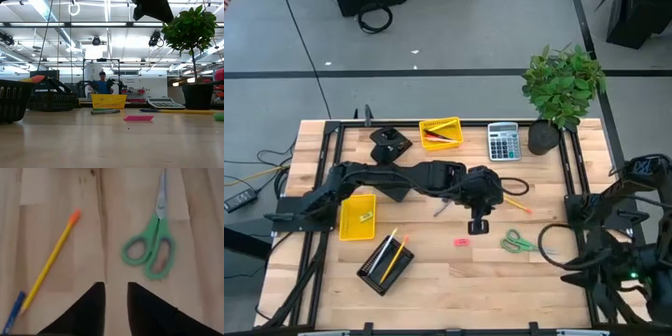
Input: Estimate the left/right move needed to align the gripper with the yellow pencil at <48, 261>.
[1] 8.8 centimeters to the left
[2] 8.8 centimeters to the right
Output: 1
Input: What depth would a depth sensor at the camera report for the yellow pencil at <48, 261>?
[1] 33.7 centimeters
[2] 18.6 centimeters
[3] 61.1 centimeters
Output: 1
